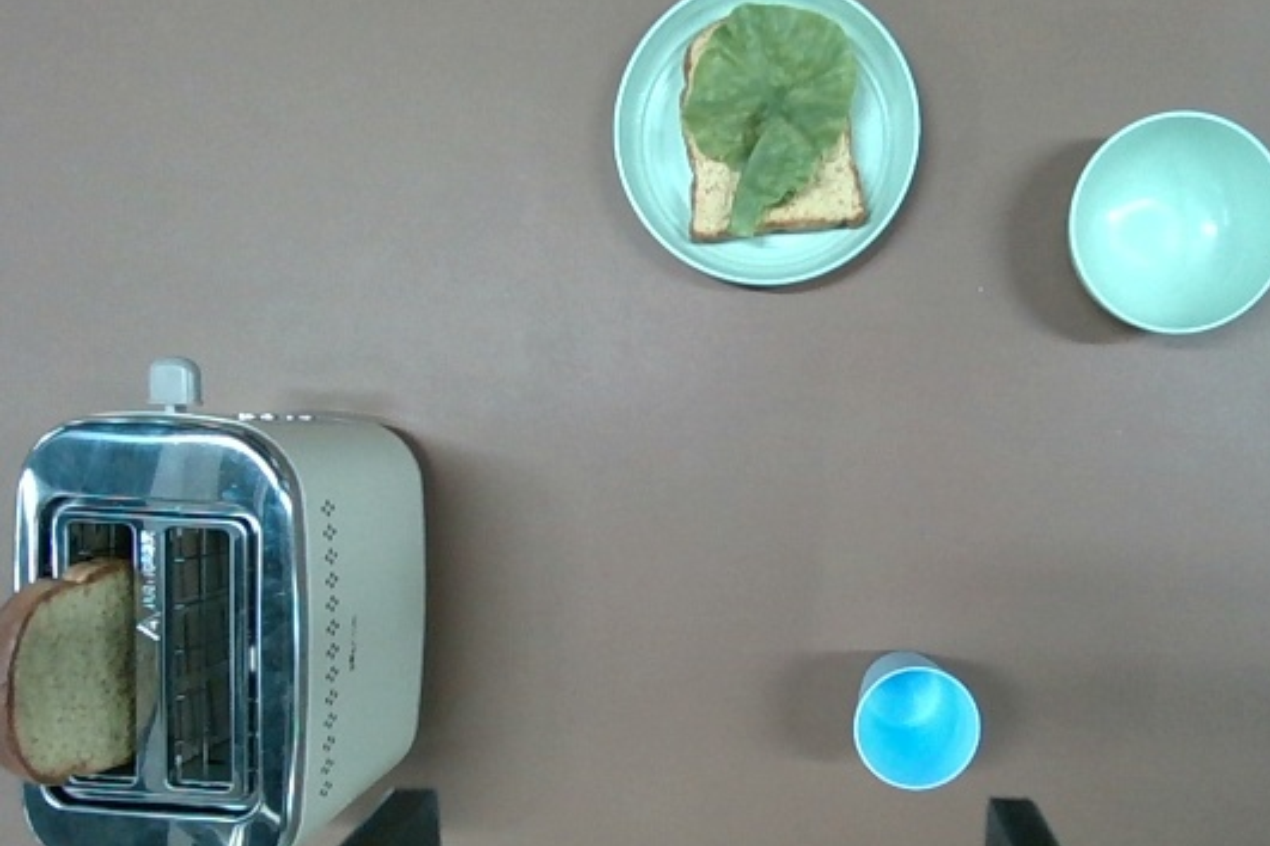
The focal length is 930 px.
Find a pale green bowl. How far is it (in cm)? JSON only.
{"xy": [1182, 199], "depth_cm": 60.0}
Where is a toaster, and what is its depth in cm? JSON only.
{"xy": [269, 529], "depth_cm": 47.1}
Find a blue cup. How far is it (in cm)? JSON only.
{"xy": [917, 715], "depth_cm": 62.6}
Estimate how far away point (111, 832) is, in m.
0.49
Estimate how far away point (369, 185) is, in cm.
63.2
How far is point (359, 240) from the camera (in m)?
0.64
